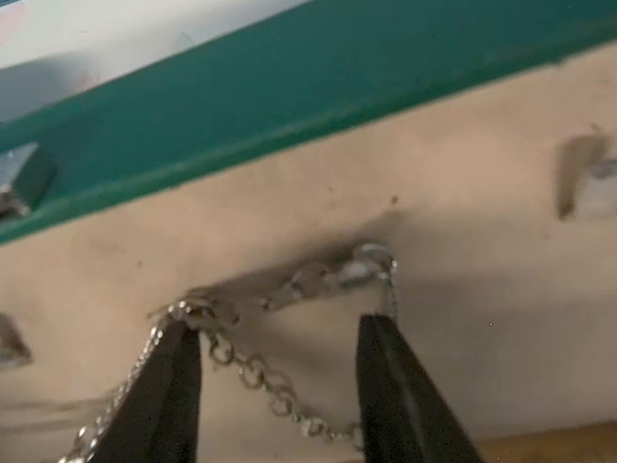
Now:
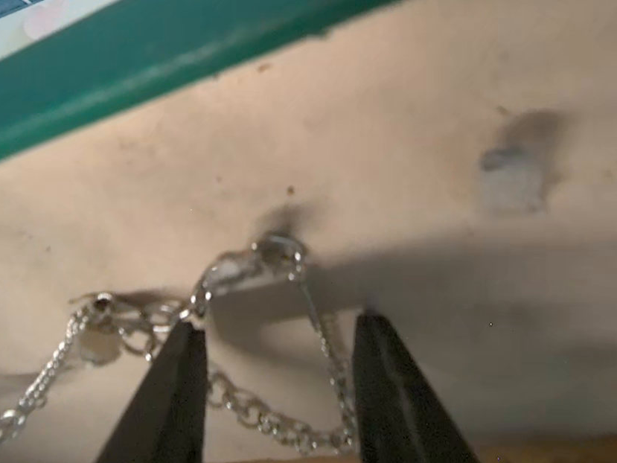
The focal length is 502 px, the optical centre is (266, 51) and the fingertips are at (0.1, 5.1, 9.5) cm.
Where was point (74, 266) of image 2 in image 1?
[161, 279]
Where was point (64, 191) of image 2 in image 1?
[175, 205]
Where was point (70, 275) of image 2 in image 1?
[154, 289]
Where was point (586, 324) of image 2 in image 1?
out of view
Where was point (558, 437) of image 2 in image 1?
[582, 420]
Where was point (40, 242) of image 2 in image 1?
[132, 256]
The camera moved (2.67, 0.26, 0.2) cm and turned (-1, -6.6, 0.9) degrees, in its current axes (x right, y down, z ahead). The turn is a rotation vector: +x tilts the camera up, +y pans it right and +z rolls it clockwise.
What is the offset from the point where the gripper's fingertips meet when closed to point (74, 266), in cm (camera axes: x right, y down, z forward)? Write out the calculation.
Same point in image 1: (161, 279)
Lens distortion: small
Without the rotation = (161, 279) rotated by (1, 6.6, -0.9) degrees = (224, 266)
Shift in x = 224 - 74 = 150 px
Pixels from centre = 224 - 266 = -42 px
Depth = (focal length * move right - pixels from centre * move ahead) / shift = (502 * 2.67 - (-42) * 0.2) / 150 = (1340.34 - (-8.4)) / 150 = 1348.74 / 150 = 9.0 cm
Right of the camera: about -3.5 cm
Down from the camera: about 3.6 cm
From the fingertips = (right, down, depth) - fingertips = (-3.5, 3.6, 9.0) - (0.1, 5.1, 9.5) = (-3.6, -1.5, -0.5) cm
Between the fingers? maybe
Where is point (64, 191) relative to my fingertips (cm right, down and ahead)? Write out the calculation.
Same point in image 1: (175, 205)
Lens distortion: small
Without the rotation = (175, 205) rotated by (1, 6.6, -0.9) degrees = (236, 194)
Shift in x = 236 - 64 = 172 px
Pixels from centre = 236 - 266 = -30 px
Depth = (focal length * move right - pixels from centre * move ahead) / shift = (502 * 2.67 - (-30) * 0.2) / 172 = (1340.34 - (-6)) / 172 = 1346.34 / 172 = 7.8 cm
Right of the camera: about -3.2 cm
Down from the camera: about 2.0 cm
From the fingertips = (right, down, depth) - fingertips = (-3.2, 2.0, 7.8) - (0.1, 5.1, 9.5) = (-3.3, -3.1, -1.7) cm
Between the fingers? no
